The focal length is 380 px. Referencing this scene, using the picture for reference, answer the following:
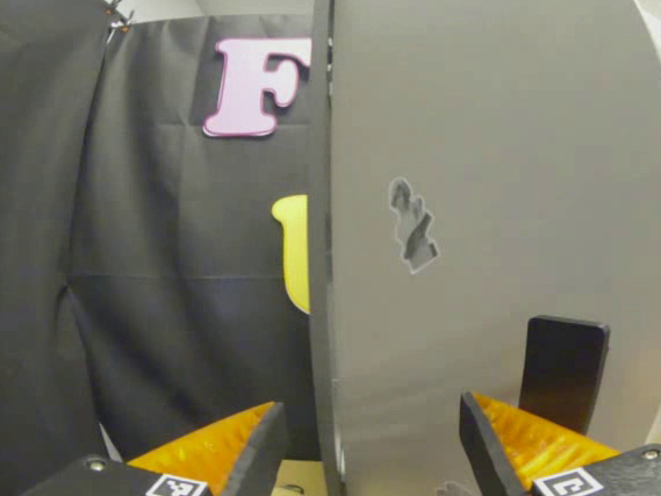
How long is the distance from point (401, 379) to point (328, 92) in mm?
276

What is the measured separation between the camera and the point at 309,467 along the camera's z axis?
2.547ft

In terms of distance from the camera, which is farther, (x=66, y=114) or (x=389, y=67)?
(x=66, y=114)

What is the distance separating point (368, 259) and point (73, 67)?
94.7 cm

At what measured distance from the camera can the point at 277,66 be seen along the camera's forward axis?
2.734 feet

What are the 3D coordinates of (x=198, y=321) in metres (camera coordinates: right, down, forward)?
(-0.293, 0.186, 0.770)

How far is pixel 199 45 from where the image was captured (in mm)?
810

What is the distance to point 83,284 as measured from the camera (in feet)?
2.36

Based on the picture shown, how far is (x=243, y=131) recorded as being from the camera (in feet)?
2.69

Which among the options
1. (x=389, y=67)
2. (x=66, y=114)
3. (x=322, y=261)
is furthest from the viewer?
(x=66, y=114)

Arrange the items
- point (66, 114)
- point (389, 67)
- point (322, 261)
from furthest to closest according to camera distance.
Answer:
point (66, 114) → point (322, 261) → point (389, 67)

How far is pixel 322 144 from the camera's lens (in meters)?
0.31

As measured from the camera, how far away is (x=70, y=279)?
712mm

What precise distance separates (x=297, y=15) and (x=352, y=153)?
871 mm

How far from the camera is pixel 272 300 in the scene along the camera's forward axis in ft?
2.62

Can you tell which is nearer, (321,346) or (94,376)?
(321,346)

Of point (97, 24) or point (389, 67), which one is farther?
point (97, 24)

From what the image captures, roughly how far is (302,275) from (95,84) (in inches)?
31.49

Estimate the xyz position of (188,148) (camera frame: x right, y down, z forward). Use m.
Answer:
(-0.338, -0.257, 0.798)

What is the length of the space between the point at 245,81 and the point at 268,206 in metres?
0.36

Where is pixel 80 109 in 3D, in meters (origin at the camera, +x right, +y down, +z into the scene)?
(-0.641, -0.367, 0.715)

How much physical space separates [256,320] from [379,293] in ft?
1.90

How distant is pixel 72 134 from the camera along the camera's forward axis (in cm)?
69.9
